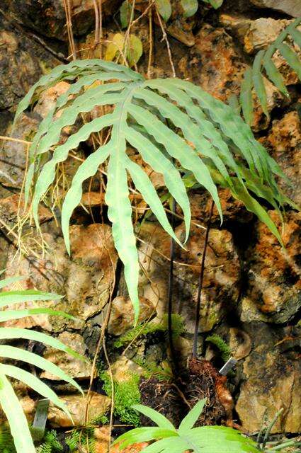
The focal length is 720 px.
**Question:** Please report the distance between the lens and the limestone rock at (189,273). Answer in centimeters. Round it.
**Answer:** 151 cm.

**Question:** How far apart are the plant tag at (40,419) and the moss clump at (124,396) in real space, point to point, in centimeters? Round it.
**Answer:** 18 cm.

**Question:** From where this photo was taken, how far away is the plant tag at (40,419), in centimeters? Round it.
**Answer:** 133 cm.

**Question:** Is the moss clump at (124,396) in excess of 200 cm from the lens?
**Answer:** No.

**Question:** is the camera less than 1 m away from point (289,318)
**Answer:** No.

